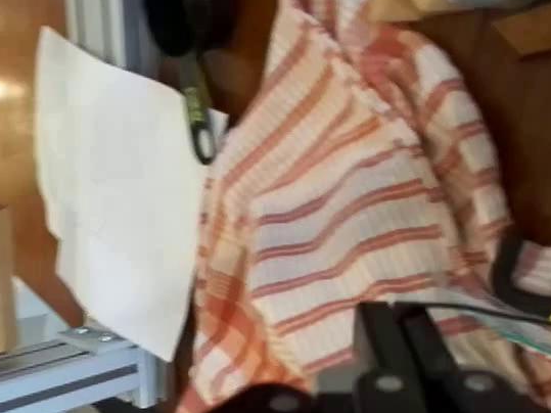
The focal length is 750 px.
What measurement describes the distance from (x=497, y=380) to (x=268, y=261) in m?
0.336

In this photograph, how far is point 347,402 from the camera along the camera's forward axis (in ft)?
0.421

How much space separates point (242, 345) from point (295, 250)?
5.20 inches

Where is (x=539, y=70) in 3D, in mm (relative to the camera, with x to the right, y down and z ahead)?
(139, -71, 409)

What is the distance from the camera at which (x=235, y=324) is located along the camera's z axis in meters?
0.570

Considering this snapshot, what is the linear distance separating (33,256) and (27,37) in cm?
23.9

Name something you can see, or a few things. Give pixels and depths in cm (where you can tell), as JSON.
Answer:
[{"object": "striped cloth", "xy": [349, 219], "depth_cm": 44.9}, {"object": "dark cord", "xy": [517, 316]}]

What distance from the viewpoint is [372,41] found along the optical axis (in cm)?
46.5

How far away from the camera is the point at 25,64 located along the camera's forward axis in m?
0.813

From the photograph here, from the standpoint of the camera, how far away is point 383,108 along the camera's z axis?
453 mm

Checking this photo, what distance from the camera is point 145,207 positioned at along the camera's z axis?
0.624 meters

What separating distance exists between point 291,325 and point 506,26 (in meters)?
0.196

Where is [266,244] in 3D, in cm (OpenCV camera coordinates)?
(-0.6, 2.4, 47.1)

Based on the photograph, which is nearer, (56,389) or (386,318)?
(386,318)

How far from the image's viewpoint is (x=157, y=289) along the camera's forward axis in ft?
2.057

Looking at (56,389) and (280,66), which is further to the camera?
(56,389)

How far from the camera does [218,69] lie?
0.593 meters

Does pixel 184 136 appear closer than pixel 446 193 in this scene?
No
